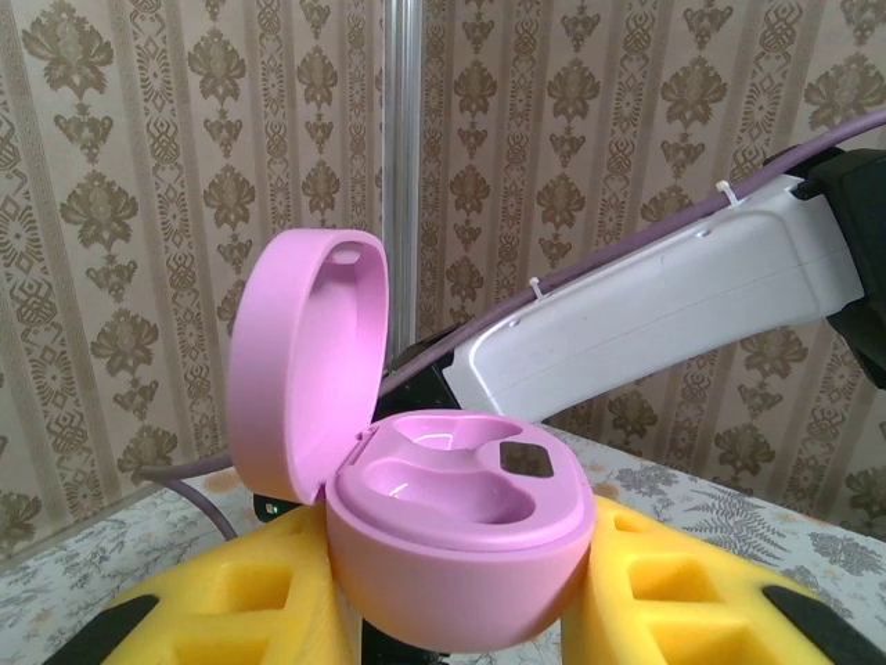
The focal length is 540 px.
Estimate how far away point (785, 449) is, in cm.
63.9
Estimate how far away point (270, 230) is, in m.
0.675
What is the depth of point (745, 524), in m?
0.569
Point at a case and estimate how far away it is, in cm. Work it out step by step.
Position in the image: (457, 541)
Edges: (245, 292), (548, 622)
Apparent span = √((548 - 245)² + (622 - 292)²) = 448 px
Actual span ≈ 6.0 cm
Distance from the camera = focal length · actual span / apparent span = 540 · 6.0 / 448 = 7.2 cm
